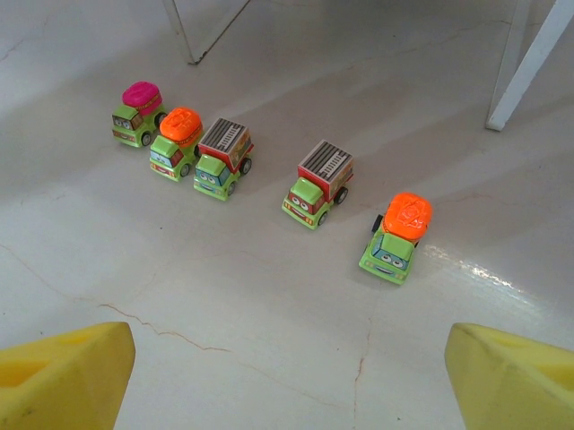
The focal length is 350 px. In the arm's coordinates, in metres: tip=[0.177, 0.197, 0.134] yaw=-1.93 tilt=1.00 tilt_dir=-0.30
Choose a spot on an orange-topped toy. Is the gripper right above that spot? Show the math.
Orange-topped toy: pixel (399, 230)
Where the gripper would land: (306, 383)
Gap right in the picture ≈ 0.057 m
Gap up in the picture ≈ 0.078 m
Picture right, in the arm's axes = (cos(yaw), sin(yaw)) = (cos(-1.93), sin(-1.93)) = (-0.352, -0.936)
Picture up, in the arm's axes = (-sin(yaw), cos(yaw)) = (0.936, -0.352)
Move = gap right × picture right + gap up × picture up = 0.057 × (-0.352, -0.936) + 0.078 × (0.936, -0.352) = (0.053, -0.081) m
New position = tip + move = (0.177, 0.197) + (0.053, -0.081) = (0.230, 0.116) m
Distance to move = √(0.053² + (-0.081)²) = 0.097 m
Lined up (within 0.02 m)? 0.097 ≥ 0.02, so no
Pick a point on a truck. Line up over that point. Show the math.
Truck: pixel (326, 170)
Where the gripper would land: (306, 383)
Gap right in the picture ≈ 0.016 m
Gap up in the picture ≈ 0.121 m
Picture right, in the arm's axes = (cos(yaw), sin(yaw)) = (cos(-1.93), sin(-1.93)) = (-0.352, -0.936)
Picture up, in the arm's axes = (-sin(yaw), cos(yaw)) = (0.936, -0.352)
Move = gap right × picture right + gap up × picture up = 0.016 × (-0.352, -0.936) + 0.121 × (0.936, -0.352) = (0.108, -0.058) m
New position = tip + move = (0.177, 0.197) + (0.108, -0.058) = (0.285, 0.139) m
Distance to move = √(0.108² + (-0.058)²) = 0.123 m
Lined up before the move (within 0.02 m)? 0.123 ≥ 0.02, so no
